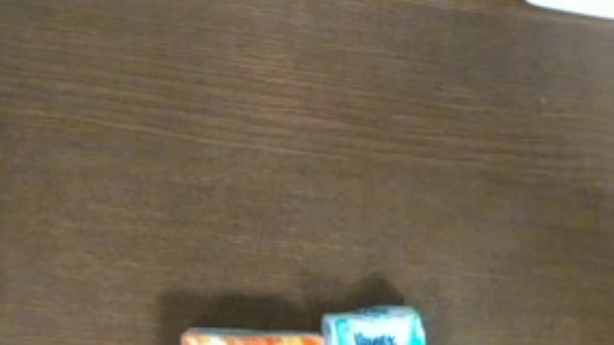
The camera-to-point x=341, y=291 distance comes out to 0.409 m.
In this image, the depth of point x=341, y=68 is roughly 0.437 m.
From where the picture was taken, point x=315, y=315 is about 0.405 m away.
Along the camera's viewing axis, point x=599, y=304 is 0.422 m out.
